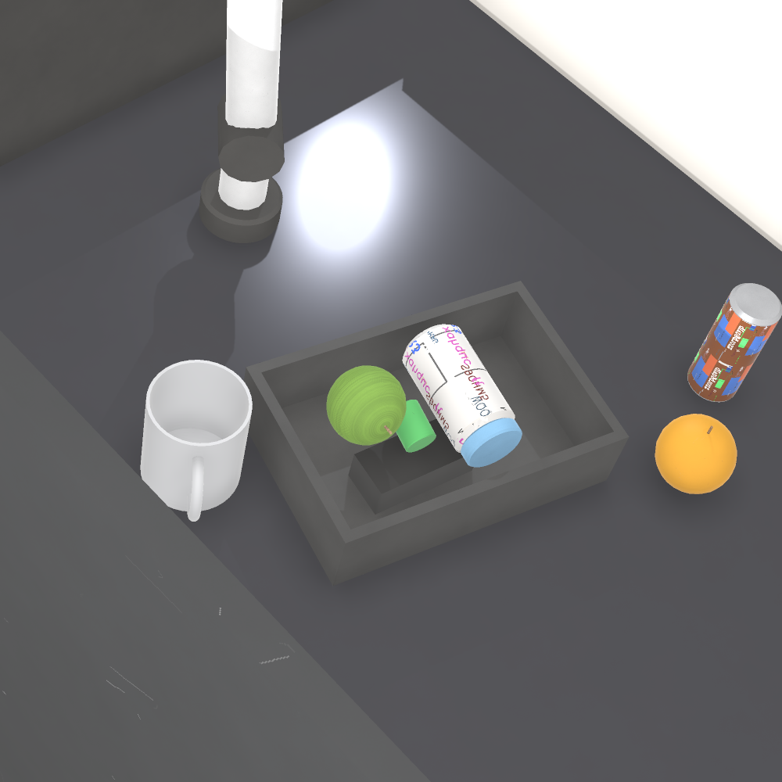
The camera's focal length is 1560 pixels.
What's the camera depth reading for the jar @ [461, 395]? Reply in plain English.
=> The range from the camera to the jar @ [461, 395] is 4.7 ft.
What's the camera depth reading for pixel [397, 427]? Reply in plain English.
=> The range from the camera to pixel [397, 427] is 4.6 ft.
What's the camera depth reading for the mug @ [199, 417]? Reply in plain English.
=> The range from the camera to the mug @ [199, 417] is 4.7 ft.
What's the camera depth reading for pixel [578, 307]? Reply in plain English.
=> The range from the camera to pixel [578, 307] is 5.4 ft.
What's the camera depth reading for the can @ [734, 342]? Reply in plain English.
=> The range from the camera to the can @ [734, 342] is 5.0 ft.
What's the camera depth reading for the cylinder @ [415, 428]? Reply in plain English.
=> The range from the camera to the cylinder @ [415, 428] is 4.7 ft.
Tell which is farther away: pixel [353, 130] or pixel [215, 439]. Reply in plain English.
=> Given pixel [353, 130] and pixel [215, 439], the farther one from the lens is pixel [353, 130].
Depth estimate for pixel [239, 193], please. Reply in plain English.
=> The estimated depth of pixel [239, 193] from the camera is 5.1 ft.
